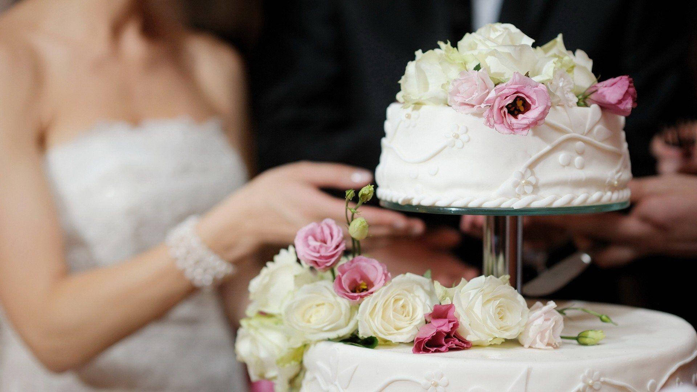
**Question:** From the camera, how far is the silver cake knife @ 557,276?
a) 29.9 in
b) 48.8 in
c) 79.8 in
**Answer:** a

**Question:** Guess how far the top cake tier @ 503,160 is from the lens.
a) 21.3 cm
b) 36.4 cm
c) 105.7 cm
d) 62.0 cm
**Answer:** d

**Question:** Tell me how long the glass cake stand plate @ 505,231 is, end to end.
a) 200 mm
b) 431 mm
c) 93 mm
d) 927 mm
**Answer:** a

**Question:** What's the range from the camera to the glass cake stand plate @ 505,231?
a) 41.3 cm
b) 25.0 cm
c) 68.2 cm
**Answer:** c

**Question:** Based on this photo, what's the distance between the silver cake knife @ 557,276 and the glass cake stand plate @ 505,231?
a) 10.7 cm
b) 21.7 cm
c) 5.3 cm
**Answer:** a

